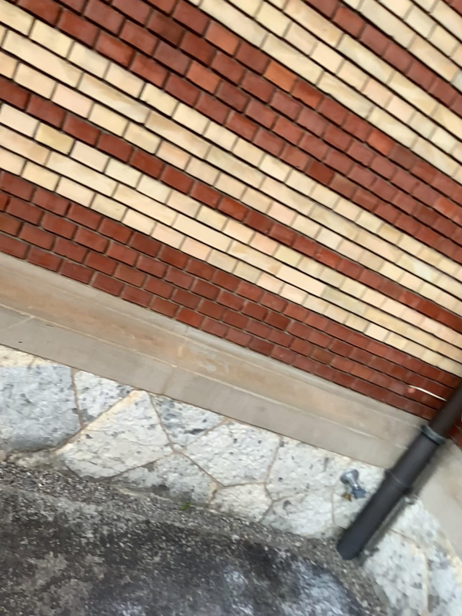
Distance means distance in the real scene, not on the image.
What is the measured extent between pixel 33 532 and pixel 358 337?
63.5 inches

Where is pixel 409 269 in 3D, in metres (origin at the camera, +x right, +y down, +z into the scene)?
(0.83, -0.15, 2.34)

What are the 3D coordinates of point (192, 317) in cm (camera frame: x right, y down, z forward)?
(-16, 7, 218)

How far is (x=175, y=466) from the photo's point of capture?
2371 millimetres

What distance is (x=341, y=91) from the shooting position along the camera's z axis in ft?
6.36

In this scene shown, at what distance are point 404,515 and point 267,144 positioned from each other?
1952 mm

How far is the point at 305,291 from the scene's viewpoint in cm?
227

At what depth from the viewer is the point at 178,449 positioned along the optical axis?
2.33 m

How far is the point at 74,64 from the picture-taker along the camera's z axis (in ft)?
5.53

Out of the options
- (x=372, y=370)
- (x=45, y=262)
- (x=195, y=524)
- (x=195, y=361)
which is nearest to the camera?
(x=45, y=262)

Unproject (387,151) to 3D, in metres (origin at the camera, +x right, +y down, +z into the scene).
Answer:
(0.65, -0.62, 2.08)

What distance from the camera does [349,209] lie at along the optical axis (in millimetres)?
2150

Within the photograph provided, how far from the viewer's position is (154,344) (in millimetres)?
2127

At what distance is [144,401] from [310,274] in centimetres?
91

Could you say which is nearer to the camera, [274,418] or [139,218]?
[139,218]

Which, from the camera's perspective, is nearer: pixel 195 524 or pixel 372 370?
pixel 195 524

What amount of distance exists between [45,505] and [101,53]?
5.61ft

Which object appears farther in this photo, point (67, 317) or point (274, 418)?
point (274, 418)

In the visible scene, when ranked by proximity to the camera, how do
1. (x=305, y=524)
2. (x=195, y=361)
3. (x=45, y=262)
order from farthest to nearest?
(x=305, y=524)
(x=195, y=361)
(x=45, y=262)

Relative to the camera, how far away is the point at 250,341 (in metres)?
2.31

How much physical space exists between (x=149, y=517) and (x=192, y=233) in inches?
50.1

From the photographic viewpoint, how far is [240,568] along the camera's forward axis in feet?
7.43

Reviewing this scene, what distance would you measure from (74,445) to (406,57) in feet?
6.78
